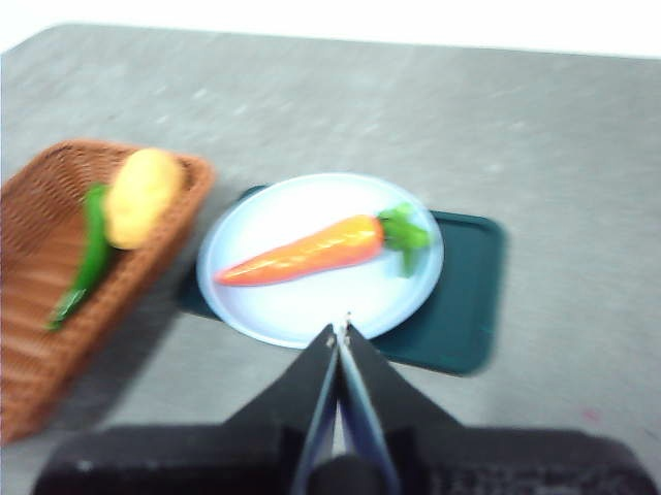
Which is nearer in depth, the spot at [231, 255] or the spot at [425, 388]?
The spot at [425, 388].
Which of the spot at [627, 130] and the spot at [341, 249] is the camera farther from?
The spot at [627, 130].
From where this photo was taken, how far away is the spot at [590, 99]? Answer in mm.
578 millimeters.
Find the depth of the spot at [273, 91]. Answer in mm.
653 millimeters.
